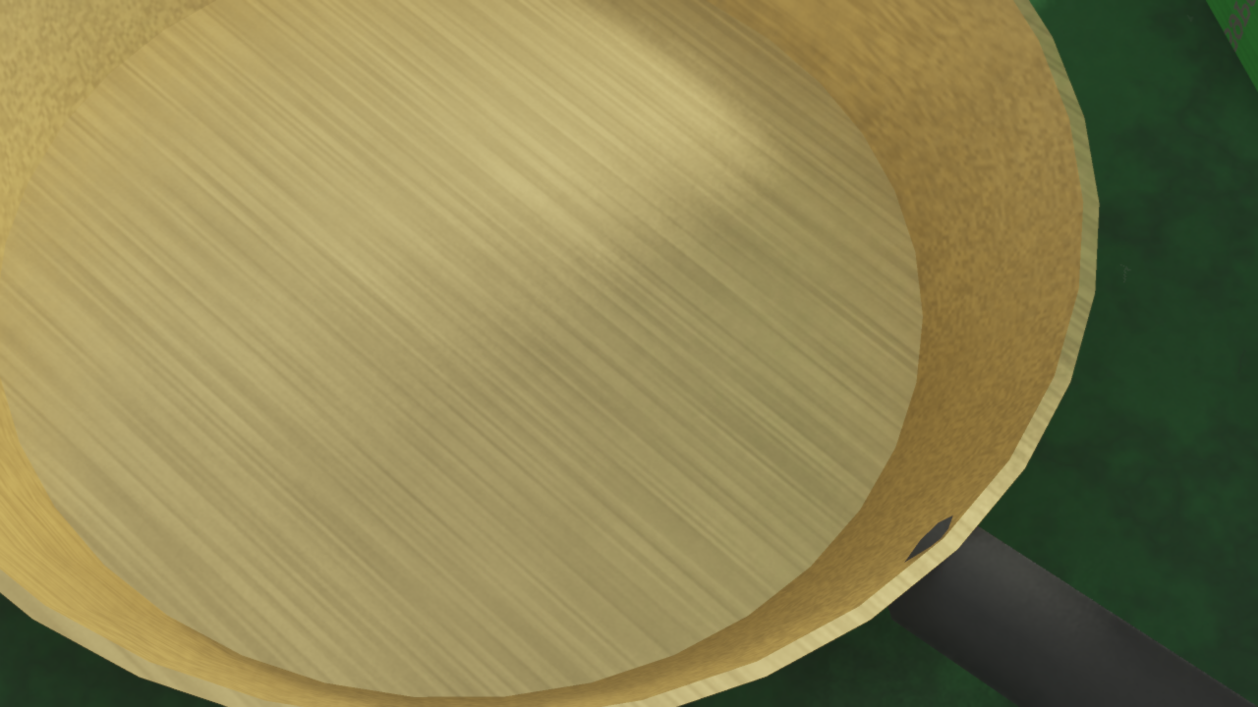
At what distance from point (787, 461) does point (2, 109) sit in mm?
175

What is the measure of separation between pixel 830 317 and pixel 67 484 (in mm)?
154

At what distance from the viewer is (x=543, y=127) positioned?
502mm

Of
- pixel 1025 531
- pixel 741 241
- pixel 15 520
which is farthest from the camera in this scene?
pixel 741 241

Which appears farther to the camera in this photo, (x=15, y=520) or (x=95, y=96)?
(x=95, y=96)

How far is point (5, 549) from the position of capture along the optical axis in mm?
405

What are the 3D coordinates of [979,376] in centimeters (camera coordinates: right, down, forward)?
(6.6, 0.4, 44.9)

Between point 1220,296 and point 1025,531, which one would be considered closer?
point 1025,531

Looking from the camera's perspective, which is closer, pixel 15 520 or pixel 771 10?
pixel 15 520

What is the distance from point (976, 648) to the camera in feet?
1.304

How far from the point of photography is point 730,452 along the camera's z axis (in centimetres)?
45.9

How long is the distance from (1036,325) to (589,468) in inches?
3.51

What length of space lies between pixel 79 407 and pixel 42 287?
0.099ft

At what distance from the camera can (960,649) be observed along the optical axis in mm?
400

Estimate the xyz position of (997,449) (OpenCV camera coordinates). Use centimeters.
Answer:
(6.5, 1.7, 42.1)

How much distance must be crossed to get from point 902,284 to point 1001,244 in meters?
0.027

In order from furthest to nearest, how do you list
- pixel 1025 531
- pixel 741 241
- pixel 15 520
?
pixel 741 241
pixel 1025 531
pixel 15 520

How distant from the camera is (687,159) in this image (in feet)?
1.638

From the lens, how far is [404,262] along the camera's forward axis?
0.481m

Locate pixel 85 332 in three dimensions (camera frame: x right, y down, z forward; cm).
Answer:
(-10.7, -0.4, 46.7)

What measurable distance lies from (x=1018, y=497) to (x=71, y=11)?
0.720ft

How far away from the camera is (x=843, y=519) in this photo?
452mm

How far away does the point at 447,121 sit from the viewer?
1.646 feet
